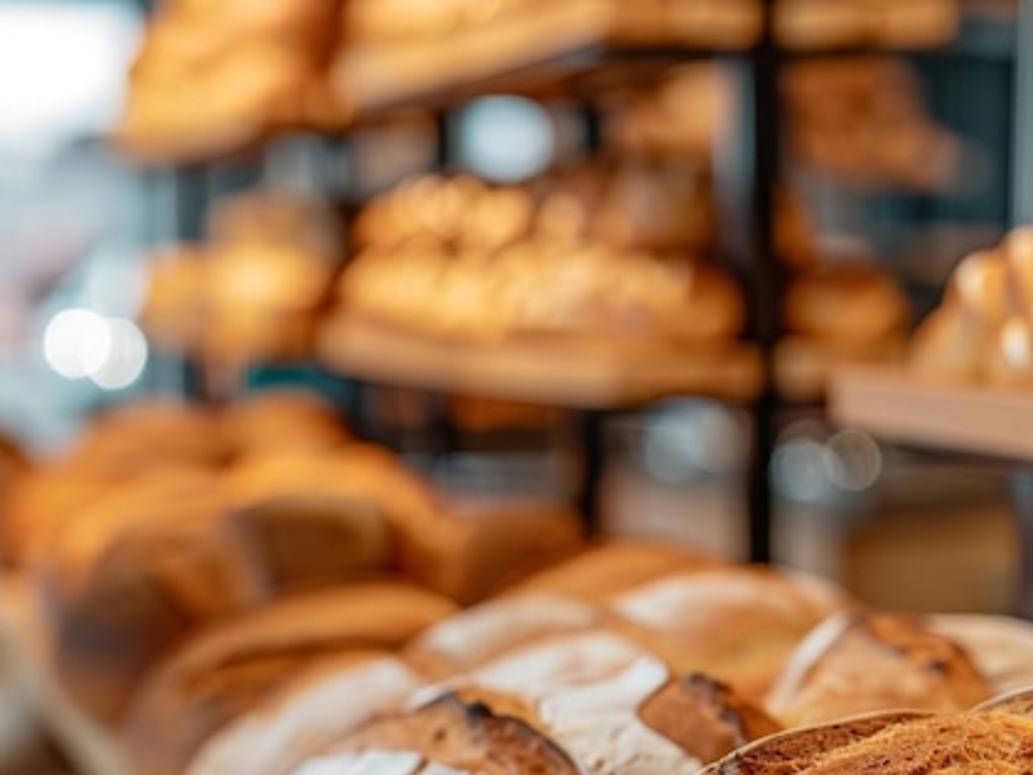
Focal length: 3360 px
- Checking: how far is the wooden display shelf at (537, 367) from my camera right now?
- The wooden display shelf at (537, 367) lies at roughly 4.92 m from the camera.
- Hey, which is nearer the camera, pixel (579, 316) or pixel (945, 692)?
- Weighing pixel (579, 316) against pixel (945, 692) for camera distance, the nearer is pixel (945, 692).
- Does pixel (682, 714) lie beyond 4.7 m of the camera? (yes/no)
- No.
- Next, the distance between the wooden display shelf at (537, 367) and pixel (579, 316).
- Measured point to point, the wooden display shelf at (537, 367) and pixel (579, 316) are 0.11 m apart.
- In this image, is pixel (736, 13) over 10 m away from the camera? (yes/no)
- No.
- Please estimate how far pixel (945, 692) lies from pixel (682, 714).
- Straight-line distance, pixel (945, 692) to pixel (682, 714): 0.25 m.
